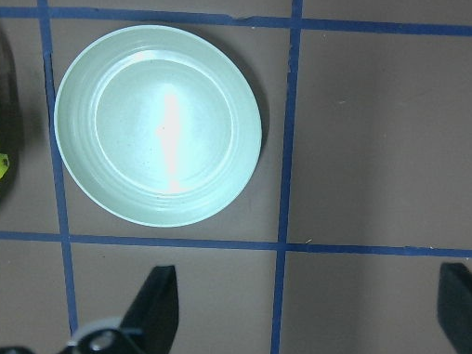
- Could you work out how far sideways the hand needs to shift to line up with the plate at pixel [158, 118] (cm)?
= 13.6 left
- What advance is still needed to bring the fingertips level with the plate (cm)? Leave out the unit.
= 28.6
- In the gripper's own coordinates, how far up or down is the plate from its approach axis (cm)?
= 3.0 up
